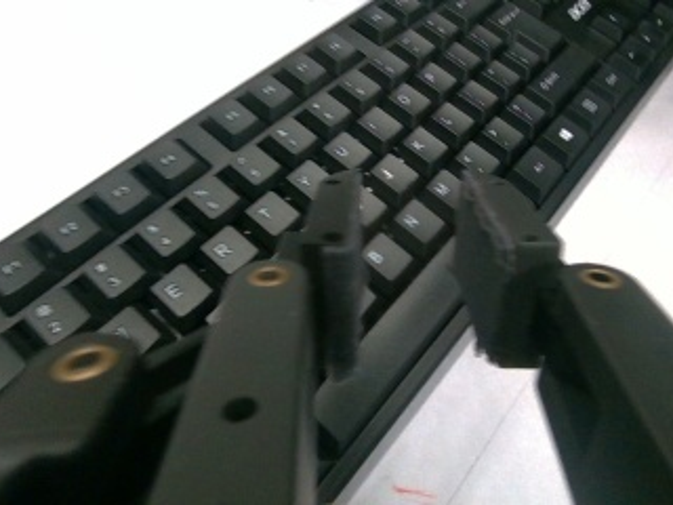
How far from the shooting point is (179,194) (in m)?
0.16

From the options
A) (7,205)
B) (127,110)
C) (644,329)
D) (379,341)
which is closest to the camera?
(644,329)

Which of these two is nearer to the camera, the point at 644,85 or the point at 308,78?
the point at 308,78

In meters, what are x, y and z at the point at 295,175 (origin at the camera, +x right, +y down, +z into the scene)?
(-0.014, -0.027, 0.164)

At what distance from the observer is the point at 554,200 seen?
17.1cm

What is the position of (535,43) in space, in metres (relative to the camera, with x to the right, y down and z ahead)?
(0.094, -0.099, 0.207)

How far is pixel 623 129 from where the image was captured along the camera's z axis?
0.684 feet

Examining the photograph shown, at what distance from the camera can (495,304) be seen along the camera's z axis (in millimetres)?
88

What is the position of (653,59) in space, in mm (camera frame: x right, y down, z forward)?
(157, -96, 211)

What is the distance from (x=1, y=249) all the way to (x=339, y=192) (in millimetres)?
114

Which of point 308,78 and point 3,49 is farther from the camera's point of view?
point 3,49

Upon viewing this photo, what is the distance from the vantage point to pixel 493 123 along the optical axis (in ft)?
0.59

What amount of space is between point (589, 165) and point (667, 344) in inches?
5.63

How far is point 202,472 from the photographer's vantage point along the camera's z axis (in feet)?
0.15

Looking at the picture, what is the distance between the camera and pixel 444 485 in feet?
0.44

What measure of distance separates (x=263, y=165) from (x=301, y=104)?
3.6 centimetres

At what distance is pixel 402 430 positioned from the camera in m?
0.14

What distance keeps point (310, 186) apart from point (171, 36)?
12.5cm

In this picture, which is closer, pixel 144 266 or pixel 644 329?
pixel 644 329

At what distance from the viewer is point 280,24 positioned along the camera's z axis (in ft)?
0.77

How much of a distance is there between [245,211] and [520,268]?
100 mm

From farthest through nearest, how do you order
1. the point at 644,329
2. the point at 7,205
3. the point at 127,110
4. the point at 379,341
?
the point at 127,110, the point at 7,205, the point at 379,341, the point at 644,329
